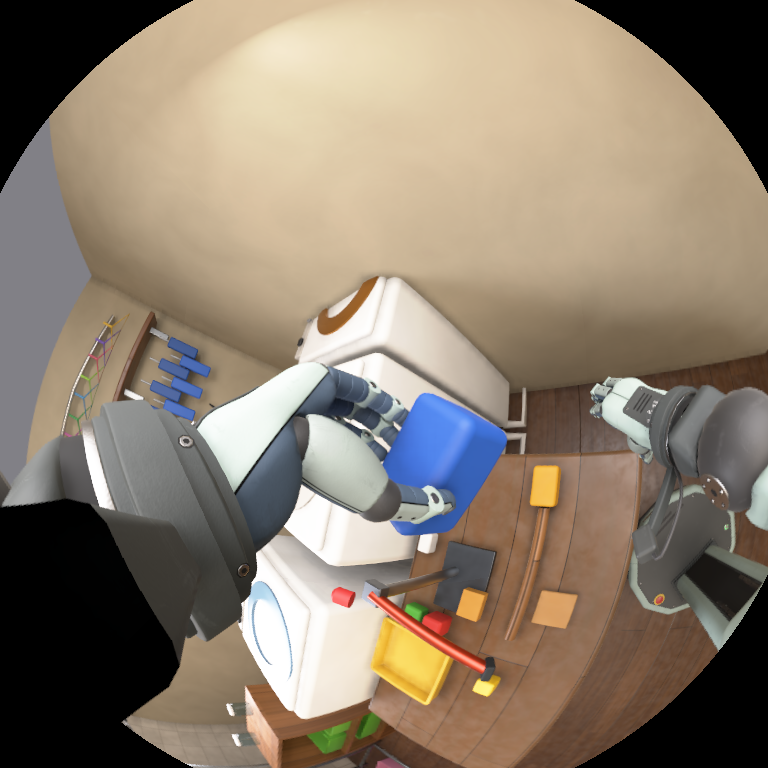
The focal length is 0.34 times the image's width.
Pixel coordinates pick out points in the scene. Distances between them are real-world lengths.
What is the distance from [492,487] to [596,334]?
72.7 cm

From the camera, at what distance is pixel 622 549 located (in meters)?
0.283

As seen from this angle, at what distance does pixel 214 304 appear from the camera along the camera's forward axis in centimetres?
111.6

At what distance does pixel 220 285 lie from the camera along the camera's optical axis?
3.123 feet

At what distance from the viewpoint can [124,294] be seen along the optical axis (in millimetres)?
1068

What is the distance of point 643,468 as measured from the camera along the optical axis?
0.721 m

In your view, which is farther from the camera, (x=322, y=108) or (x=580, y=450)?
(x=580, y=450)

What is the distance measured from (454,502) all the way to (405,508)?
4.1 centimetres

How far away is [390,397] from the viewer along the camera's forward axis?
0.158m

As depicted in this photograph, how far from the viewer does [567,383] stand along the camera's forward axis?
45.55 inches

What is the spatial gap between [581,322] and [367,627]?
3.996ft

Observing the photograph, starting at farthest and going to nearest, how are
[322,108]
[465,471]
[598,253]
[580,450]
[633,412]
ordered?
1. [580,450]
2. [598,253]
3. [322,108]
4. [633,412]
5. [465,471]

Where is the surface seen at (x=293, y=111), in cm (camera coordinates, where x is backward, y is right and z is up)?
(-29.7, -18.9, 57.0)

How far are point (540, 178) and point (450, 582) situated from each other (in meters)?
0.983

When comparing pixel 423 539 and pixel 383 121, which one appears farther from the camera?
pixel 423 539

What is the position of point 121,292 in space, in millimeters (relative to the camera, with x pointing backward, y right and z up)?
(-1049, -1836, 640)

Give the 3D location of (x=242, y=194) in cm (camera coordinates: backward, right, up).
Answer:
(-51.4, -40.0, 53.5)

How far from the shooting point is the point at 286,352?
155.4 cm

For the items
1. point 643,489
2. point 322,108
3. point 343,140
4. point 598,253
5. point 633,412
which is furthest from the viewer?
point 643,489

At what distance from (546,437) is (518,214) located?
1146 millimetres

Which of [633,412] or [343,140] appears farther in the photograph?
[343,140]

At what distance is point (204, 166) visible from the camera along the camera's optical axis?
402 mm

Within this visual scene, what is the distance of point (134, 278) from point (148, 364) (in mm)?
583
